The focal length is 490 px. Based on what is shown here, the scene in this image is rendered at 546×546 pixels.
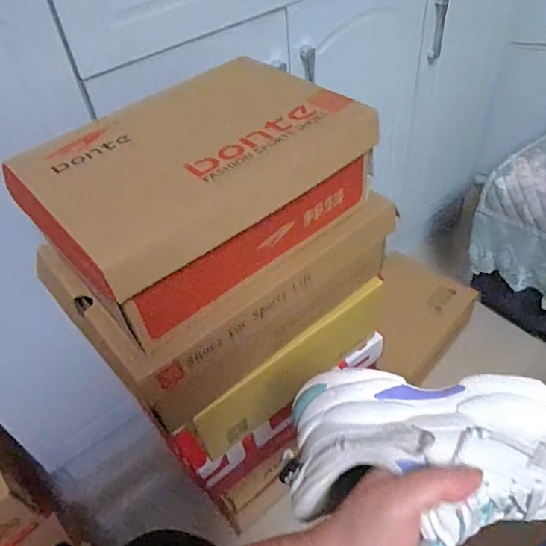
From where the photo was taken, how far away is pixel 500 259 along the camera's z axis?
0.99 m

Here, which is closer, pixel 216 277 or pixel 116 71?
pixel 216 277

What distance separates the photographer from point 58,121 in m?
0.83

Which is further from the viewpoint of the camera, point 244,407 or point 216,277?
point 244,407

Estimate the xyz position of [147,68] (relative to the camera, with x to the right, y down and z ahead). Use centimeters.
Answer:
(-15.2, -24.6, 59.5)

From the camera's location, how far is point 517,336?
1.10 metres

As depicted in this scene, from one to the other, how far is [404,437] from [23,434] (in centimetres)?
71.1

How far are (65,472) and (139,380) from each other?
0.58m

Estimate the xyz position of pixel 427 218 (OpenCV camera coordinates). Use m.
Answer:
(0.409, -0.146, 1.316)

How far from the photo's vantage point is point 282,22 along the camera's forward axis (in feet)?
2.18

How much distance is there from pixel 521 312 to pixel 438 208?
0.39 meters

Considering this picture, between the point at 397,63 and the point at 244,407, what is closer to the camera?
the point at 244,407

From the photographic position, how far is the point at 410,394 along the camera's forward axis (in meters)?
0.38

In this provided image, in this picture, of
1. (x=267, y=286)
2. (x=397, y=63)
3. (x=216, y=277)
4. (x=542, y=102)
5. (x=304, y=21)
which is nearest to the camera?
(x=216, y=277)

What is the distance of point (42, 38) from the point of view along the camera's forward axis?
0.70 meters

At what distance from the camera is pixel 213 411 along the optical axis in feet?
1.77

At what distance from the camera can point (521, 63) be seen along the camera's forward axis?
1174 millimetres

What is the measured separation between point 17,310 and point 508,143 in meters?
1.18

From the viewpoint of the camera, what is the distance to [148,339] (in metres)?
0.43

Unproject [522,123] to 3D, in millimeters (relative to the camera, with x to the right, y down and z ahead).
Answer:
(624, -374, 1242)

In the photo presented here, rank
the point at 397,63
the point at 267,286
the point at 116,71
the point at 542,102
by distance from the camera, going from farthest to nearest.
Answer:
the point at 542,102 > the point at 397,63 > the point at 116,71 > the point at 267,286

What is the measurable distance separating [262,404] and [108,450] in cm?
46.9

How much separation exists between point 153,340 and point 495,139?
1129 millimetres
